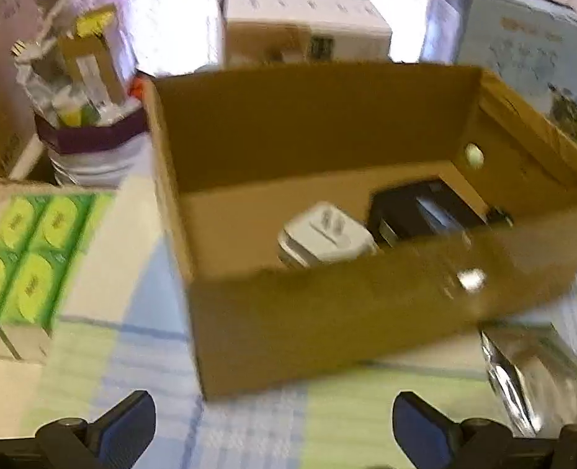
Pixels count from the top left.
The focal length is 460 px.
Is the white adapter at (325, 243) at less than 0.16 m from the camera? nope
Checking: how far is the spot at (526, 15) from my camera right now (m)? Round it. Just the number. 0.41
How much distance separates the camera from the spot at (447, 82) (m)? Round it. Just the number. 0.42
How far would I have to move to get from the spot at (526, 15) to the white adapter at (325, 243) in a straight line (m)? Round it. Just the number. 0.34
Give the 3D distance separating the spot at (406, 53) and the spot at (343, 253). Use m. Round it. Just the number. 1.23
